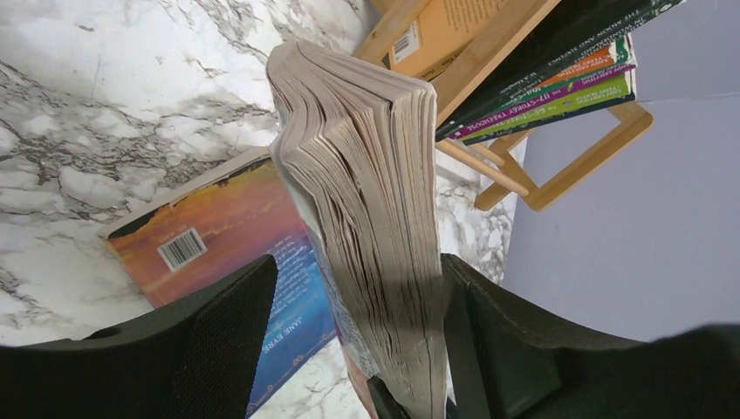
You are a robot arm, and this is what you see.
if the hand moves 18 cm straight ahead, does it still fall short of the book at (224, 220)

nope

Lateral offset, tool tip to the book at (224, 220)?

left by 11.4 cm

